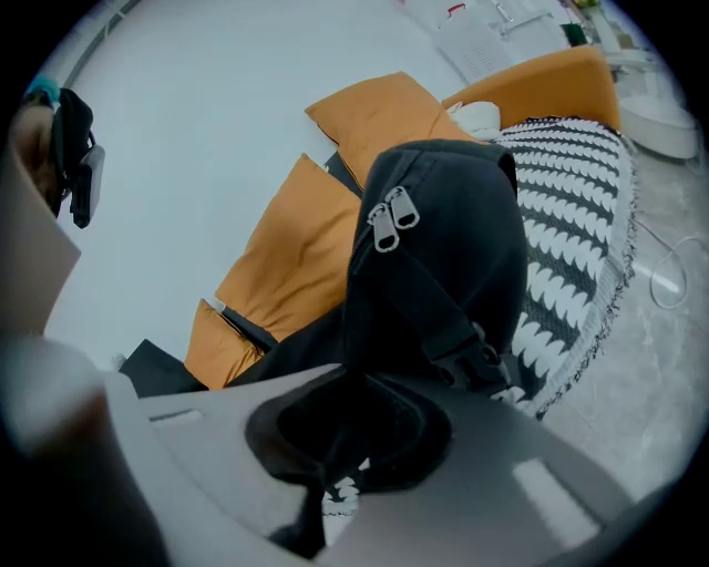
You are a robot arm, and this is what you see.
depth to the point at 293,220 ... 39.6 cm
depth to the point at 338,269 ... 40.9 cm
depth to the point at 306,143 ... 46.8 cm
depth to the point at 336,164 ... 48.2 cm
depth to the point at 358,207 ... 42.6 cm
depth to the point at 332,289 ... 41.0 cm
